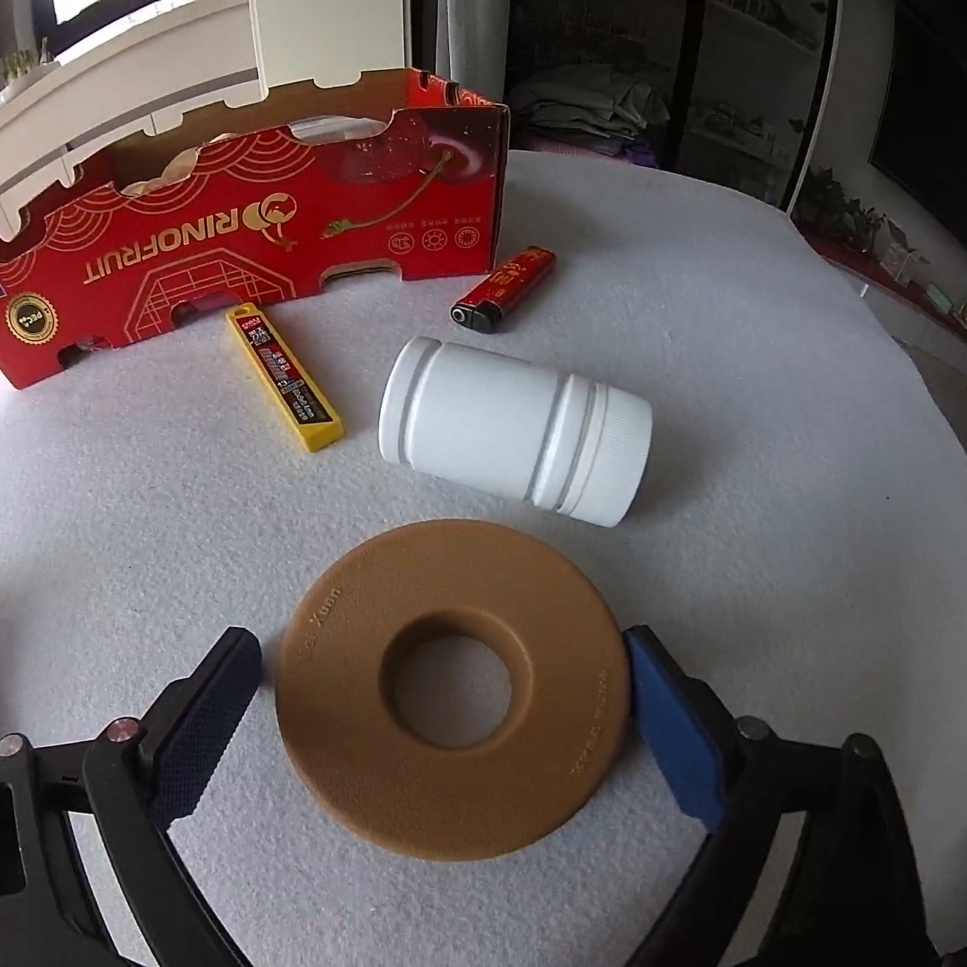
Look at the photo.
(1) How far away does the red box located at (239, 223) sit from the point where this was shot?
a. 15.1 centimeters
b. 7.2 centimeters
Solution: a
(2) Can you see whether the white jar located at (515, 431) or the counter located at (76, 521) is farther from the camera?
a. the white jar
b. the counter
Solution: b
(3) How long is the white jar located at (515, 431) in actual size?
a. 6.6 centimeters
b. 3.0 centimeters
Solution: a
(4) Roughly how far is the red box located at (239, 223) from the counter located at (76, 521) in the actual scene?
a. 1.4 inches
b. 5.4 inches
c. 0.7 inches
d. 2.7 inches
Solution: b
